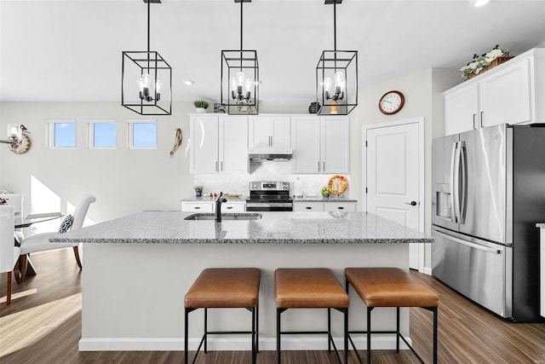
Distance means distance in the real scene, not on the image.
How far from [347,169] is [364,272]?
3.06 metres

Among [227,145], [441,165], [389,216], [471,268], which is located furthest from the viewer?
[227,145]

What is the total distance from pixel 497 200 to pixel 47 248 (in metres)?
4.87

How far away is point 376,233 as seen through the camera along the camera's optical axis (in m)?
1.84

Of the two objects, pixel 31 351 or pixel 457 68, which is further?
pixel 457 68

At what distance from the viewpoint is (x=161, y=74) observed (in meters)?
3.91

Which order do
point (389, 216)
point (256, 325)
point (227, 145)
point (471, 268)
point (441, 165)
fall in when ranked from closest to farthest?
1. point (256, 325)
2. point (471, 268)
3. point (441, 165)
4. point (389, 216)
5. point (227, 145)

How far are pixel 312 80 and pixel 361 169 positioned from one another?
154 centimetres

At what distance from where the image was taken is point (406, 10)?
2.39m

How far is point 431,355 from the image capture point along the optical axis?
1961 mm

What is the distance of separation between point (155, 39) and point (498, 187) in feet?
11.7

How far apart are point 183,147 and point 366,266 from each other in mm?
4048

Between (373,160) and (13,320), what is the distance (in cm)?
444

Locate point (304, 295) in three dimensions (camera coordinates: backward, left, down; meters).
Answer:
(-1.53, -0.18, 0.63)

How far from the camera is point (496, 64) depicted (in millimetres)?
2793

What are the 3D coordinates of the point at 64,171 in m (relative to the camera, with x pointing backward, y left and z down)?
(-5.18, 3.88, -0.19)

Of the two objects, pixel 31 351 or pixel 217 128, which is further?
pixel 217 128

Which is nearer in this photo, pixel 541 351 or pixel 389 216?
pixel 541 351

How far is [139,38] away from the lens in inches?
111

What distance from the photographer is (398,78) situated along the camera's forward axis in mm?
3869

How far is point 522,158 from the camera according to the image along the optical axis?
7.89 feet

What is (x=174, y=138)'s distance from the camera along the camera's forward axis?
201 inches

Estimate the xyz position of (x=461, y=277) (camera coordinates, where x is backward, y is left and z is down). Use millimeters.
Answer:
(-2895, -1964, 993)
